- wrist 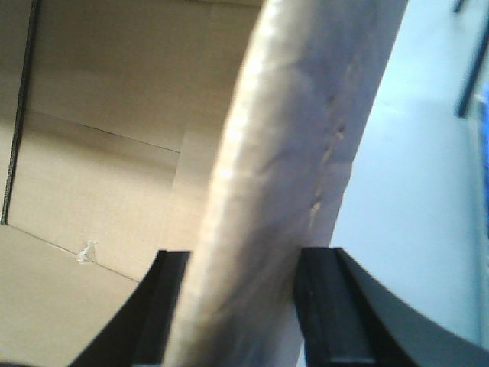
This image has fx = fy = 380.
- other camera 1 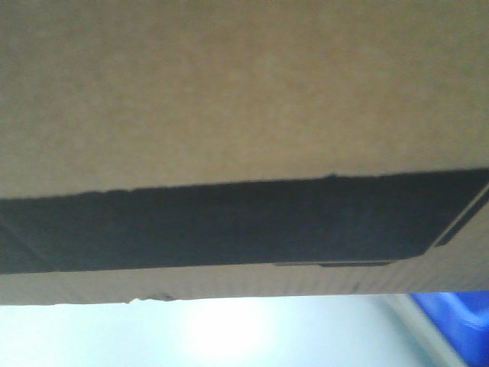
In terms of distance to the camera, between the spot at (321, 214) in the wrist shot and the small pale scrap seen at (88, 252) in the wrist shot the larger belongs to the small pale scrap seen at (88, 252) in the wrist shot.
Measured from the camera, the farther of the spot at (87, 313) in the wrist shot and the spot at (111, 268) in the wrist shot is the spot at (111, 268) in the wrist shot.
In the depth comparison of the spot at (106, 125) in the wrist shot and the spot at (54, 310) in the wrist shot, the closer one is the spot at (54, 310) in the wrist shot.
